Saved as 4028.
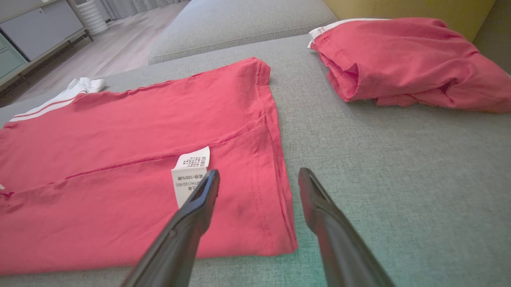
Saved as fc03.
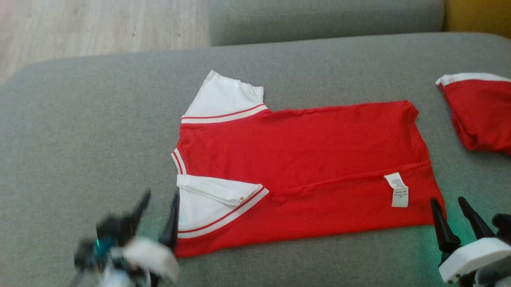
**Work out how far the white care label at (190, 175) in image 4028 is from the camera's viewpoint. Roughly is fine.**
Roughly 0.14 m

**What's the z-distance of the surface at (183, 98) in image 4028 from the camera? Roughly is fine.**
Roughly 0.24 m

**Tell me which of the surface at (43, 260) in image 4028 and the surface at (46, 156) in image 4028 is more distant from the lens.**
The surface at (46, 156) in image 4028

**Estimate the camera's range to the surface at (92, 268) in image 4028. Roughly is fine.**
Roughly 0.14 m

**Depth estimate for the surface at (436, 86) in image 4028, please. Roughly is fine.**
Roughly 0.15 m

